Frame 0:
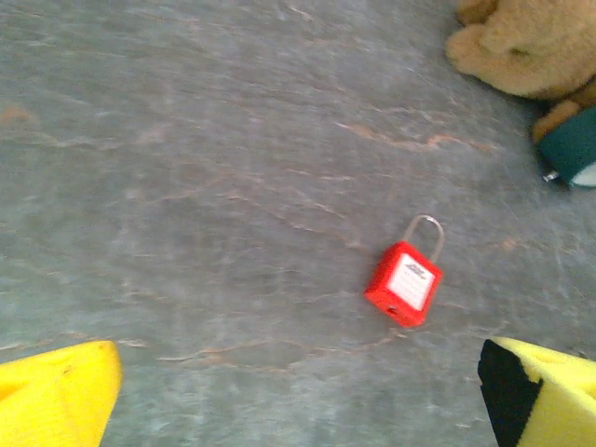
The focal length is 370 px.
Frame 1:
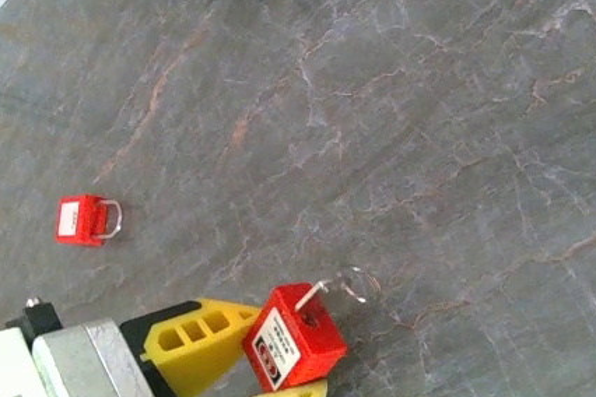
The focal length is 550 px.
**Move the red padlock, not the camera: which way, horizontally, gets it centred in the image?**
Right

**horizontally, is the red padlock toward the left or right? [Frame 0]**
Right

